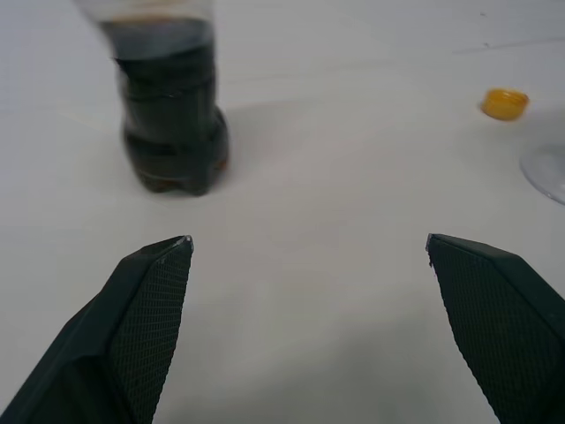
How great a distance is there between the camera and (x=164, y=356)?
0.078m

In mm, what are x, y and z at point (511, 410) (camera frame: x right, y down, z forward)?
(45, 39, 67)

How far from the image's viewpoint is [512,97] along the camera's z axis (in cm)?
27.0

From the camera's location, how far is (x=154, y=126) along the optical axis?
0.165 meters

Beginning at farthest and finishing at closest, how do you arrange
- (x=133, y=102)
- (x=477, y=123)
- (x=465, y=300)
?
1. (x=477, y=123)
2. (x=133, y=102)
3. (x=465, y=300)

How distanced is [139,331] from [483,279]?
0.242 feet

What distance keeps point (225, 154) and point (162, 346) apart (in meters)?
0.141

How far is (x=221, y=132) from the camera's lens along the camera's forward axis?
0.635 ft

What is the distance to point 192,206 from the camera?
0.660 ft

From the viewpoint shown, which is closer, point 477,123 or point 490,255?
point 490,255

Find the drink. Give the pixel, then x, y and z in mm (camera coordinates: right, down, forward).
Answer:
(172, 124), at (-52, -42, 165)

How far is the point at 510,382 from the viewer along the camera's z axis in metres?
0.068

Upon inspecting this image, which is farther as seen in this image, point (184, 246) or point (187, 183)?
point (187, 183)

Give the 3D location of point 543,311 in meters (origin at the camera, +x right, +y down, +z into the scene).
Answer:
(0.047, 0.018, 0.062)

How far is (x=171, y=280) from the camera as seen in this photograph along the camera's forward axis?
3.40 inches

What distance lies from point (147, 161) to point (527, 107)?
301 millimetres

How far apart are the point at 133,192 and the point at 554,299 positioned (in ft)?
0.661

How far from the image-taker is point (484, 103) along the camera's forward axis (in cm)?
27.8
